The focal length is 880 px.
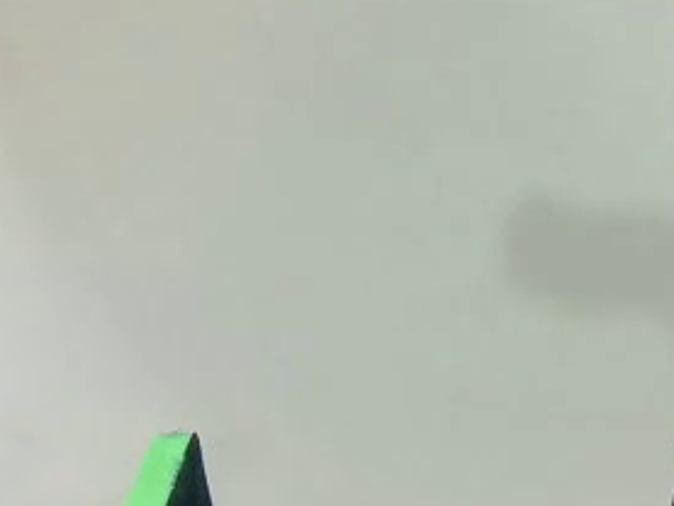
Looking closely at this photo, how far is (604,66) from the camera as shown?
0.326 metres

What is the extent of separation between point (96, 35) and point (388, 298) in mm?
188

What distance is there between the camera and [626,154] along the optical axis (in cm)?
32.9

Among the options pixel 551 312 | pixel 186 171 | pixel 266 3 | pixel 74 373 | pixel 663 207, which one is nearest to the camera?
pixel 663 207

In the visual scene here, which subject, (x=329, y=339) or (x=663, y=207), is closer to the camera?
(x=663, y=207)

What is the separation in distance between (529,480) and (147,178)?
22.0 centimetres

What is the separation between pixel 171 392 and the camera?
0.423m

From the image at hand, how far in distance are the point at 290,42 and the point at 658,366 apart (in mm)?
205

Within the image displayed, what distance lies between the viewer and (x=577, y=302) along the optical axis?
0.345m

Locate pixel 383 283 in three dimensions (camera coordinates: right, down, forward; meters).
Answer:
(0.019, 0.013, 0.374)

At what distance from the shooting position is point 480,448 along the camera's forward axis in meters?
0.370

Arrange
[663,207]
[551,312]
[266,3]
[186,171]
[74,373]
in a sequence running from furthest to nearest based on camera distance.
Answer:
[74,373]
[186,171]
[266,3]
[551,312]
[663,207]

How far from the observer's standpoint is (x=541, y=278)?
34.9 cm

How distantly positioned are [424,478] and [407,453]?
13 mm

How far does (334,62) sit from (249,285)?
0.351ft

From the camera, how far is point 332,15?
14.32 inches

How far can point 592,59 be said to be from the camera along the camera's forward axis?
32.8 cm

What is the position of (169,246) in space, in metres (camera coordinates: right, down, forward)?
(-0.079, -0.002, 0.410)

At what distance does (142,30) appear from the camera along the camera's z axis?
1.306ft

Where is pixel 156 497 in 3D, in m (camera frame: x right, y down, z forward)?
(-0.027, 0.036, 0.124)

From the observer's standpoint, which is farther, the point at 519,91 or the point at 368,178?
the point at 368,178

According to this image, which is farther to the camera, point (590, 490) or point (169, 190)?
point (169, 190)

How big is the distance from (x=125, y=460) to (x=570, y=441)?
225mm
